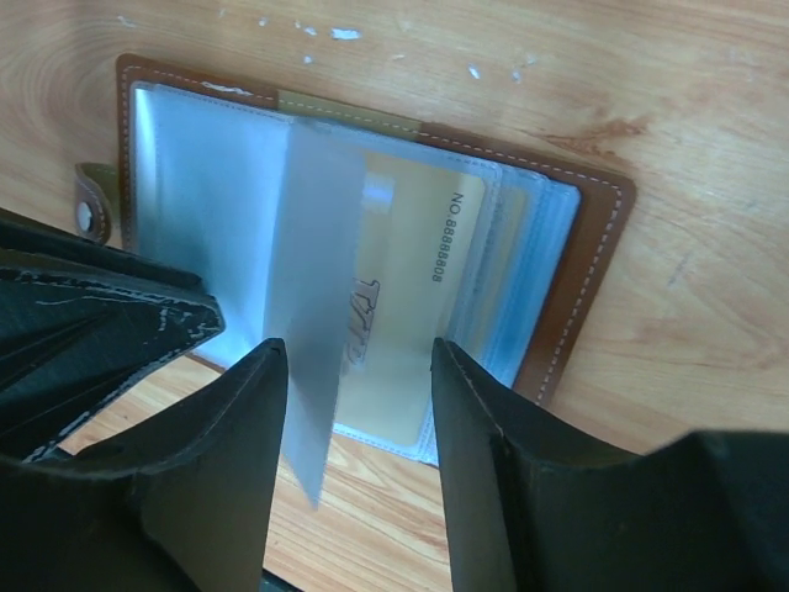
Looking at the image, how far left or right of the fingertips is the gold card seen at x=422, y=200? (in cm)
Estimate: 2.3 cm to the right.
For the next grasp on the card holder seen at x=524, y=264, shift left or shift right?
Confirmed: right.
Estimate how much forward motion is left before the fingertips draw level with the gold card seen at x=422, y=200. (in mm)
It's 28 mm.
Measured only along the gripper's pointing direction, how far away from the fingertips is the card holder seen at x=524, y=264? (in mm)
13 mm ahead.
